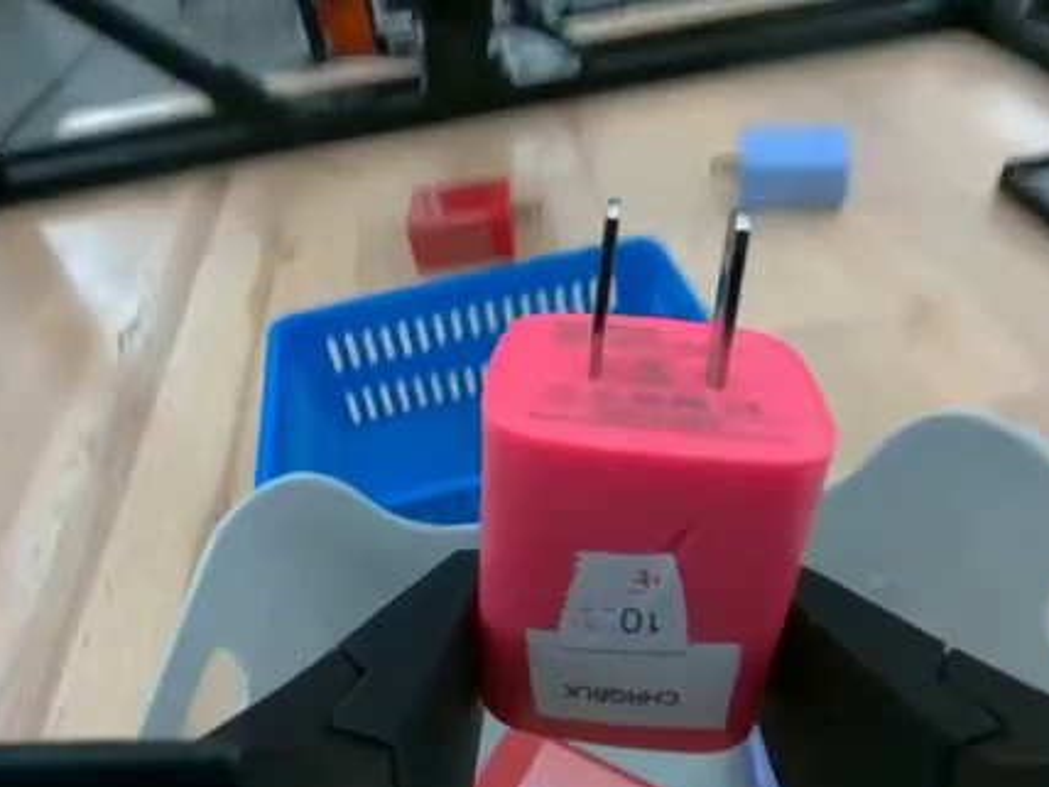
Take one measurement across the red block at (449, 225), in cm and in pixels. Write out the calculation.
Real size ≈ 5.4 cm
Endpoints: (408, 232), (512, 217)
Size in the image = √((512 - 408)² + (232 - 217)²) = 105 px
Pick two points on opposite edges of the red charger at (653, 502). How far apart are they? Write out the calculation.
Real size ≈ 4.6 cm
Endpoints: (640, 747), (664, 319)
Size in the image = √((664 - 640)² + (747 - 319)²) = 429 px
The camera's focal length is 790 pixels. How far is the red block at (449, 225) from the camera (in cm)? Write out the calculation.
Depth = focal length · real size / size in the image = 790 · 5.4 / 105 = 40.6 cm
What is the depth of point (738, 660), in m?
0.08
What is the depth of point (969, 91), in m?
0.48
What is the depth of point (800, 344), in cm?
33.2
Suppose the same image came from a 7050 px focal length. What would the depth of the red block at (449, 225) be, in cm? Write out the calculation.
Depth = focal length · real size / size in the image = 7050 · 5.4 / 105 = 362.6 cm
